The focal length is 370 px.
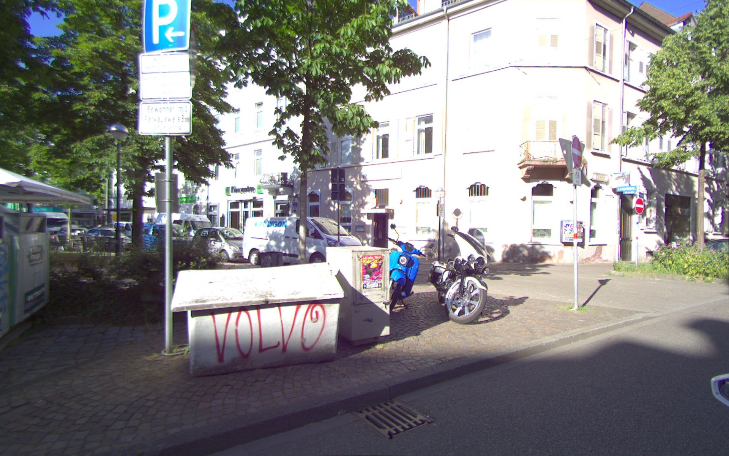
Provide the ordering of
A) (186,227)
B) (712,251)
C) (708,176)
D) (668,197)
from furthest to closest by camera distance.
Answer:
(708,176) → (668,197) → (712,251) → (186,227)

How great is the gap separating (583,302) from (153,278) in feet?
26.6

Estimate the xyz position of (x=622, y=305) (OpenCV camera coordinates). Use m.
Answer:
(5.27, 1.48, 7.71)

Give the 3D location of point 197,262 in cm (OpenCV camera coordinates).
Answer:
(-265, 47, 581)

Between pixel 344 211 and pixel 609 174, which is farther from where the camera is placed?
pixel 344 211

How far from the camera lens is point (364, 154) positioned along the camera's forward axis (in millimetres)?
23932

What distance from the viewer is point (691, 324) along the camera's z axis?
6.17m

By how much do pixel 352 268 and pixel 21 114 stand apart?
16.8 m

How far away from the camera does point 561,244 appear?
1881cm

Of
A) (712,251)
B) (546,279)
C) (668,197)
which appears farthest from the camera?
(668,197)

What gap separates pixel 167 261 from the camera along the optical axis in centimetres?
577

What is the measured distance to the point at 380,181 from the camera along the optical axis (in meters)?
23.3

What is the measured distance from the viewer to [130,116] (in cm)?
360

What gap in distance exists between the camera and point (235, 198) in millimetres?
32224

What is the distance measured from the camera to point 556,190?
18.8m

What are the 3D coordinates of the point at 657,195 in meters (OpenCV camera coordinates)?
(18.10, -2.09, 23.32)

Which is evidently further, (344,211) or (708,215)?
(708,215)

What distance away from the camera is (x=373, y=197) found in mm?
22667

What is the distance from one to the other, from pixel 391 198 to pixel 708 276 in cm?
1471

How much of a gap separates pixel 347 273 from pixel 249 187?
28474 millimetres

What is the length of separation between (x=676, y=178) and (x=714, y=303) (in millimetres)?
21478

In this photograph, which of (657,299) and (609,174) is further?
(609,174)

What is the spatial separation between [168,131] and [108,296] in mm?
3200
